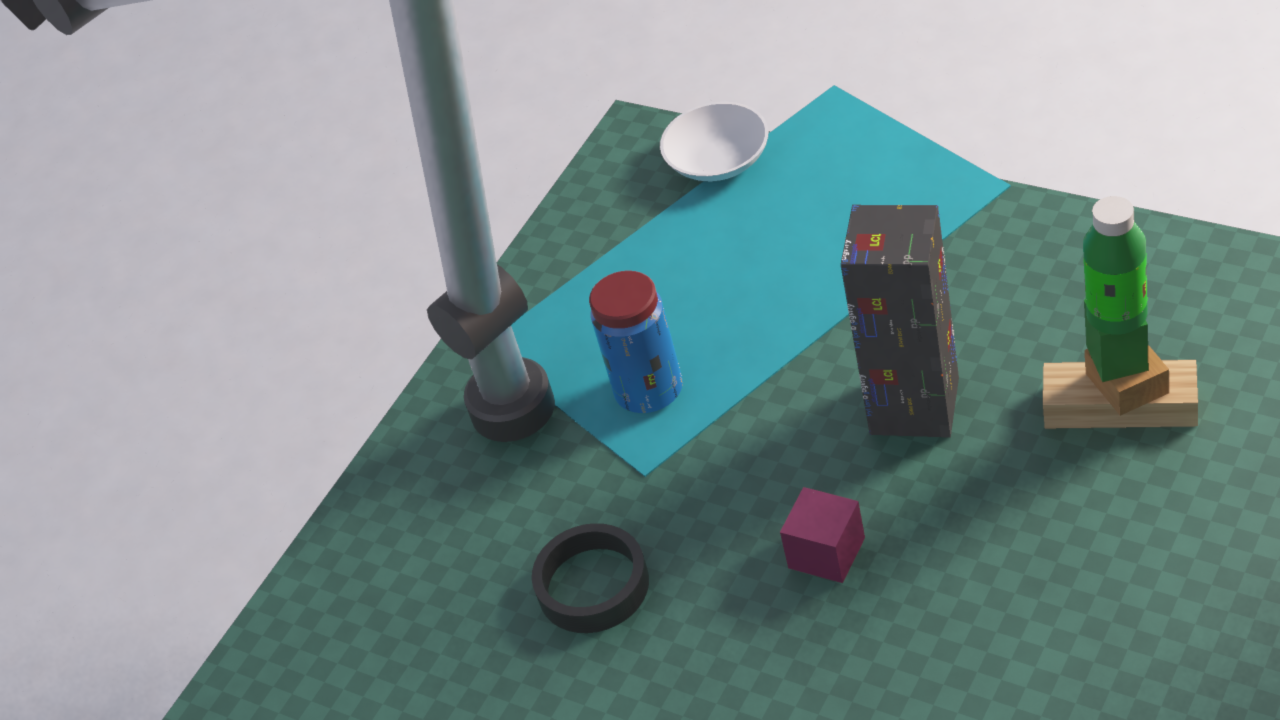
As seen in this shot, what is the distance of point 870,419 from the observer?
5.782 ft

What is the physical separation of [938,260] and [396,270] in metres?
1.42

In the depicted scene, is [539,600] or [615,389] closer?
[539,600]

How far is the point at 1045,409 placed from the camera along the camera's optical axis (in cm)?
173.0

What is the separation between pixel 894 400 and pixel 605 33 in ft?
5.26

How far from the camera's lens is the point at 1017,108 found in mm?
2936

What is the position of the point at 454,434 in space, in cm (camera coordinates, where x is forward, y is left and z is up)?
(187.0, 16.5, -6.6)

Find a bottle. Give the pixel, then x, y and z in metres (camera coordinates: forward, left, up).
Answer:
[1115,268], at (1.597, -0.361, 0.069)

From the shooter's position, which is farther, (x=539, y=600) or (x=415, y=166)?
(x=415, y=166)

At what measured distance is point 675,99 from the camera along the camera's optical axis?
3.09 metres

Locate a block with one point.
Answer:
[1095,411]

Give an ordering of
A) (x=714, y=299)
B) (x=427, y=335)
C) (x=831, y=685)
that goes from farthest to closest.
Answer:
(x=427, y=335)
(x=714, y=299)
(x=831, y=685)

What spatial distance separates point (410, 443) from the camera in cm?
187.3

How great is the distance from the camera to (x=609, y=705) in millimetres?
1644

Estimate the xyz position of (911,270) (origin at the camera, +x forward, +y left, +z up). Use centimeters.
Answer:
(161.9, -20.9, 6.9)

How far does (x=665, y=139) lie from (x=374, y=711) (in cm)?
65.4

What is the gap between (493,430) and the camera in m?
1.84

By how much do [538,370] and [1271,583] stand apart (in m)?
0.64

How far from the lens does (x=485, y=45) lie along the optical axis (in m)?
3.26
